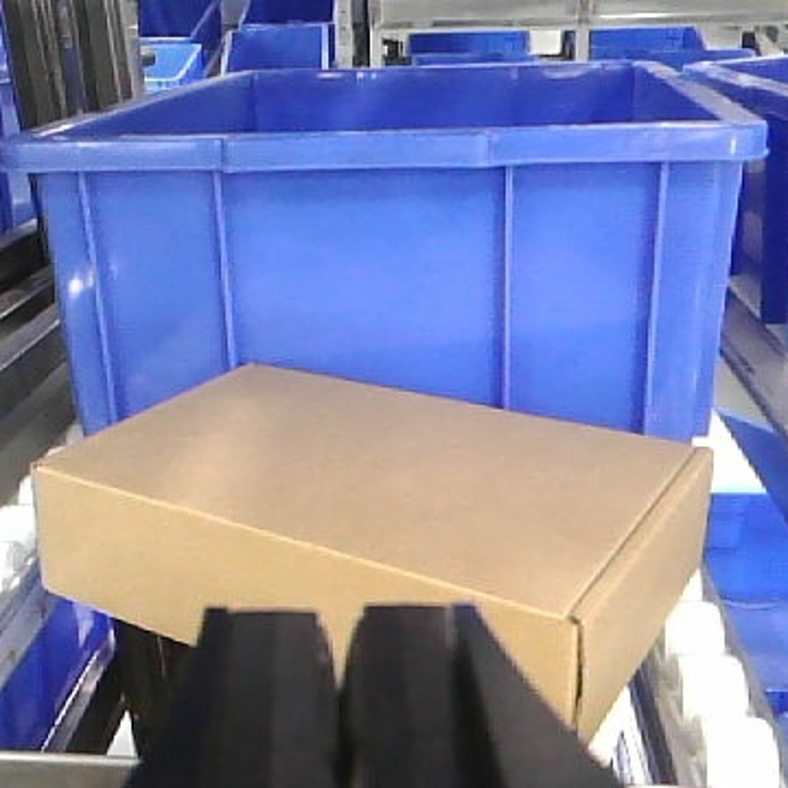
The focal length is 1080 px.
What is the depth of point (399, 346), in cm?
51.5
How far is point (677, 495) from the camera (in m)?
0.40
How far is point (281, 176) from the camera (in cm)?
49.4
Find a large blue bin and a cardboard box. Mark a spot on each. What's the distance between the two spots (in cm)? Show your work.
Large blue bin: at (384, 244), depth ≈ 49.6 cm
Cardboard box: at (360, 522), depth ≈ 38.1 cm
Offset in the image plane ≈ 11.4 cm
Depth offset = 49.6 − 38.1 = 11.5 cm
Straight-line distance = √(offset in the image plane² + depth offset²) = √(11.4² + 11.5²) = 16.2 cm
